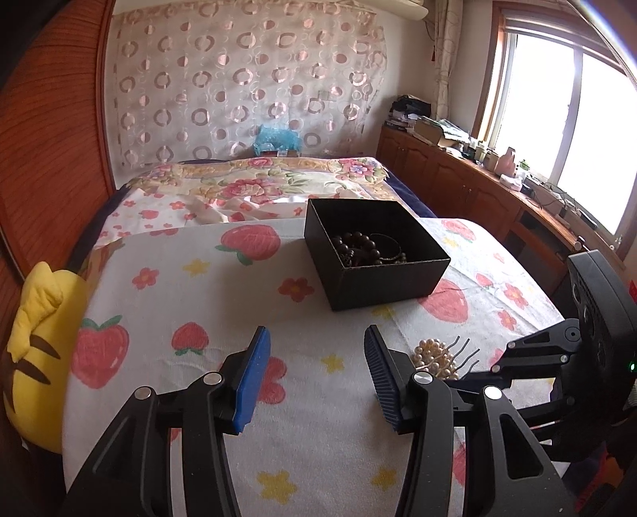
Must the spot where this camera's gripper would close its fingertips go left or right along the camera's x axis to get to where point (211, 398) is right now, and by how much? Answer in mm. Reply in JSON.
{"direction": "left", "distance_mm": 34}

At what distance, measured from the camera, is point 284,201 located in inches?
35.53

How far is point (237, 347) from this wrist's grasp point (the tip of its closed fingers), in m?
0.096

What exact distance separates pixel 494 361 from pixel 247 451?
255mm

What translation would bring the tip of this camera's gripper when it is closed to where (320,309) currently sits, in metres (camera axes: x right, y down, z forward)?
(0.003, 0.003, 0.105)

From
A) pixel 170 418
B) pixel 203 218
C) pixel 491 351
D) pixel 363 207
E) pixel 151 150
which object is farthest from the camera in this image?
pixel 151 150

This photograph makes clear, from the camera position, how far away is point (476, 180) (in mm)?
1213

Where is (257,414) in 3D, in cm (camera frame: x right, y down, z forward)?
(-4.4, 10.5, 15.2)

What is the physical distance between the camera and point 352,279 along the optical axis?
207mm

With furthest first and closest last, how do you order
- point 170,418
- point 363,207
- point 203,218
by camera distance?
point 203,218, point 363,207, point 170,418

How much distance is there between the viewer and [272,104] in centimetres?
161.5

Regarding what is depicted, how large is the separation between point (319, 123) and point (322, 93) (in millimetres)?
279

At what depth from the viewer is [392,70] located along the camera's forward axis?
157.4 centimetres

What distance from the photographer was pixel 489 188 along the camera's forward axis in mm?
1137

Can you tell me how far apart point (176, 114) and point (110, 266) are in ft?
6.052

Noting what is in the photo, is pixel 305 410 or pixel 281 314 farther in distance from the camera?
pixel 281 314

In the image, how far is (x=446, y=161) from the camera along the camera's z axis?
4.645 feet

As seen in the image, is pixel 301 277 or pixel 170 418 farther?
pixel 301 277

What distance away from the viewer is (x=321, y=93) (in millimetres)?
1627

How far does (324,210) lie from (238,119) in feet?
6.010

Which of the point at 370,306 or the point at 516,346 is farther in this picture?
the point at 370,306

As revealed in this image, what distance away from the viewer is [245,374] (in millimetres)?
80

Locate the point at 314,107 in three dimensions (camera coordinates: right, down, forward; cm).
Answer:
(-2.9, -135.2, 170.6)

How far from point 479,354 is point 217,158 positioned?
6.900ft

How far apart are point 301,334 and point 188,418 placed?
0.522ft

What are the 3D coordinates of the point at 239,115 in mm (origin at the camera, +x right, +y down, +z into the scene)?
(-622, -1224, 1572)

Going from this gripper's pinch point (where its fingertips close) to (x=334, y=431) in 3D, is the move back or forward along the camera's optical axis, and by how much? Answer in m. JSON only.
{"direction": "forward", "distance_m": 0.019}
